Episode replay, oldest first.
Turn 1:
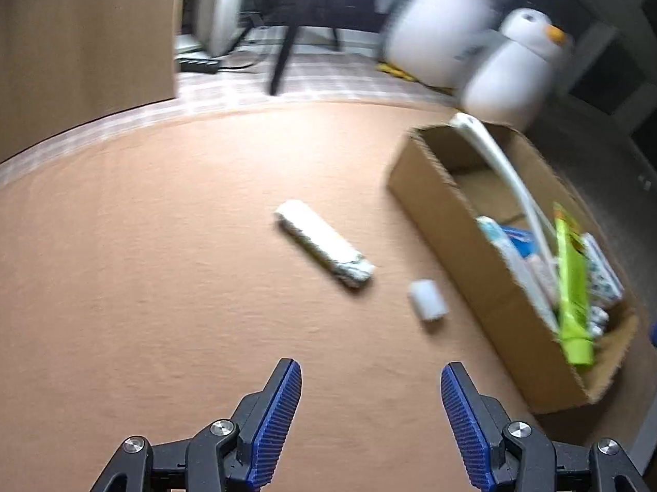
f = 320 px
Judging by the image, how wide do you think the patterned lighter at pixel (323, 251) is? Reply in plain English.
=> Measured across, the patterned lighter at pixel (323, 251) comes to 25 mm.
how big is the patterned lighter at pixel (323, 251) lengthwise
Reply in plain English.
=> From one end to the other, the patterned lighter at pixel (323, 251) is roughly 88 mm.
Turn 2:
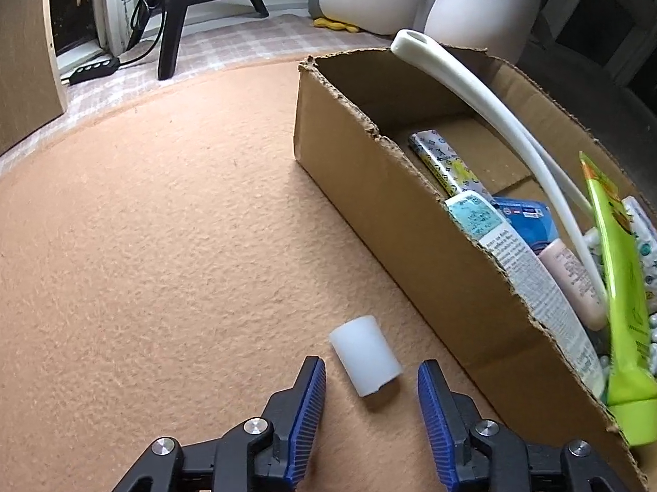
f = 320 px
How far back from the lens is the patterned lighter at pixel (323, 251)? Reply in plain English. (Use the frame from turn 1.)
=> The patterned lighter at pixel (323, 251) lies at roughly 222 mm from the camera.
